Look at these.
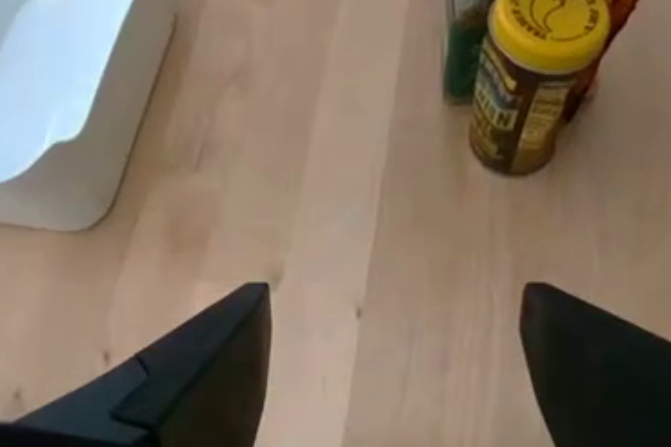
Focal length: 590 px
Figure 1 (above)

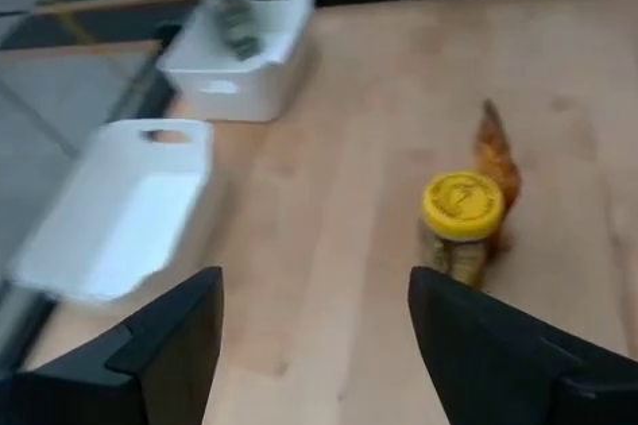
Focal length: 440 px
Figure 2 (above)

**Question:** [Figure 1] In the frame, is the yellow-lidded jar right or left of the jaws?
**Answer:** right

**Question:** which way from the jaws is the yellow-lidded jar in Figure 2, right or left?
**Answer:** right

